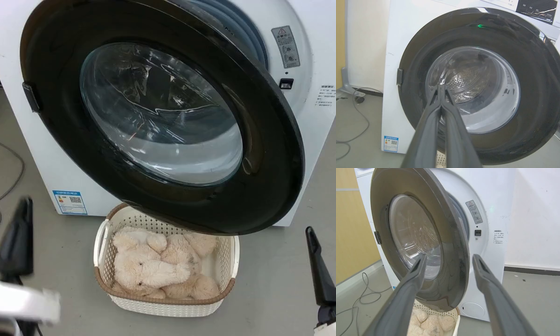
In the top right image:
Who's closer to the camera, the spot at pixel column 555, row 142 or the spot at pixel column 408, row 9?
Answer:
spot at pixel column 408, row 9
Is the distance from the camera to the spot at pixel column 373, row 119 smaller than the distance from the camera to the door seen at column 529, row 93? Reply YES or NO.
Answer:
NO.
How much distance lies between the door seen at column 529, row 93 and the spot at pixel column 373, row 119, point to point, in centimetres? Round it.
Answer:
91
Which object, the spot at pixel column 390, row 123 or the spot at pixel column 459, row 40, has more distance to the camera?
Answer:
spot at pixel column 390, row 123
If you measured straight from the spot at pixel column 362, row 64 to the spot at pixel column 390, row 123 with a ruler, what would you get, in centimetres? Round it.
Answer:
70
Please report the distance between the lens and the spot at pixel column 362, row 64. [centimetres] Round it.
Answer:
91
Range to the spot at pixel column 554, row 146, in centimetres? Round it.
Answer:
98
What's the as-the-crow-flies distance from the spot at pixel column 554, row 146 to the spot at pixel column 408, row 9, in centimetres? Round it.
Answer:
146
